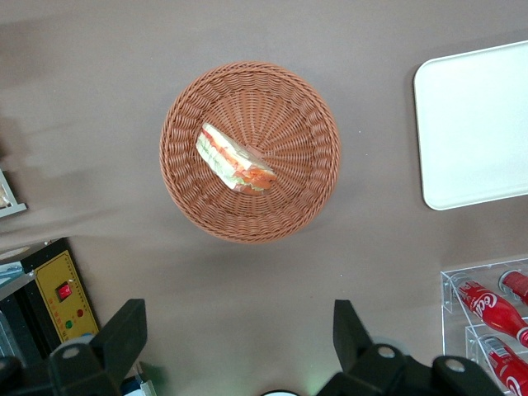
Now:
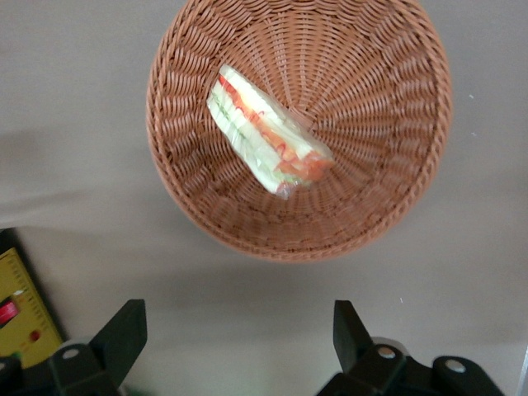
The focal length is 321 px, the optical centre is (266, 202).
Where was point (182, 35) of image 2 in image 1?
[180, 108]
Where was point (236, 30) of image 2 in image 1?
[211, 102]
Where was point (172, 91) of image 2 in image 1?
[174, 139]
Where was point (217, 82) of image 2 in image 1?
[201, 132]
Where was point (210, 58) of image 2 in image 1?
[197, 119]
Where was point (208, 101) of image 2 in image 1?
[196, 144]
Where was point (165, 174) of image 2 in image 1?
[171, 189]
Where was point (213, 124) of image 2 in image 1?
[200, 158]
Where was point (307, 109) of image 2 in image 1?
[257, 145]
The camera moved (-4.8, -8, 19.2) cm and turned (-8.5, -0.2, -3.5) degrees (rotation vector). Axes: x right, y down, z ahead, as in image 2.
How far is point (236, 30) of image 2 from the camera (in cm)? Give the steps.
In image 1: (211, 102)
Lens distortion: small
With the camera's turn undone = (211, 102) rotated by (8.5, 0.2, 3.5) degrees = (217, 43)
Shift in x = 217 − 236 = -19 px
Pixels from centre = 217 − 266 = -49 px
Depth = (focal length × move right − pixels from centre × move ahead) ÷ shift = (321 × (-4.8) − (-49) × 19.2) ÷ (-19) = (-1540.8 − (-940.8)) ÷ (-19) = -600 ÷ (-19) = 31.6 cm
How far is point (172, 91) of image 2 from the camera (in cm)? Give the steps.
In image 1: (174, 139)
Lens distortion: small
With the camera's turn undone = (174, 139) rotated by (8.5, 0.2, 3.5) degrees = (177, 82)
Shift in y = 82 − 91 = -9 px, too small to triangulate
Depth ≈ 31.2 cm
